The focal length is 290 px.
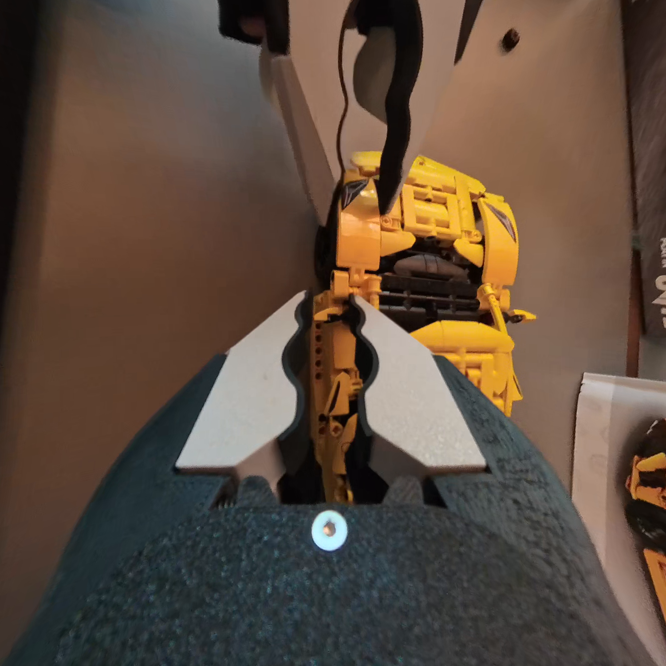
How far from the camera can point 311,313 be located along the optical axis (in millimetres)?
135

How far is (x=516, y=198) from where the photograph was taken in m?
0.255

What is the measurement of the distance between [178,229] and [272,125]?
9.1 cm

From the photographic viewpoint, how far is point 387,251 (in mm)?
160

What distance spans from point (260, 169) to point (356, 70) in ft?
0.245

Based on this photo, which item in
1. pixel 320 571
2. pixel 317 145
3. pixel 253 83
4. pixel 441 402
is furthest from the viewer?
pixel 253 83

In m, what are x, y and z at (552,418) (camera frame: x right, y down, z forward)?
(0.205, 0.079, 0.273)

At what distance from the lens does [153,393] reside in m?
0.166

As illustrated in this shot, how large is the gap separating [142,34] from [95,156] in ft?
0.246

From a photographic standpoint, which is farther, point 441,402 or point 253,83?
point 253,83

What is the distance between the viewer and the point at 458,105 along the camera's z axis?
0.234 meters

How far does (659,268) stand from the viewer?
0.966 feet

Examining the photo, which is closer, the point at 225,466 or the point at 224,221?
the point at 225,466

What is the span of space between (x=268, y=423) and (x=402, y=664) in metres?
0.047

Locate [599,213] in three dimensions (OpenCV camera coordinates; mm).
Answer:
(271, -121, 293)

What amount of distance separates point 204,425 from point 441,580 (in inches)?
2.27

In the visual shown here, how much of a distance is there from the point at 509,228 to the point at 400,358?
0.492 feet

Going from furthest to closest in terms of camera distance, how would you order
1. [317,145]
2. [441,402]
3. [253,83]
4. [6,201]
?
[253,83]
[6,201]
[317,145]
[441,402]

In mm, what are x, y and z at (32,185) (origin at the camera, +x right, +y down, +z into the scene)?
(-150, -74, 147)

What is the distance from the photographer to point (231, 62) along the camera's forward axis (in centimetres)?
17.7

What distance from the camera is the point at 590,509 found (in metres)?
0.269

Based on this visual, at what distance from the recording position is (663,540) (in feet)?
0.756

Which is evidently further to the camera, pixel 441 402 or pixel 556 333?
pixel 556 333
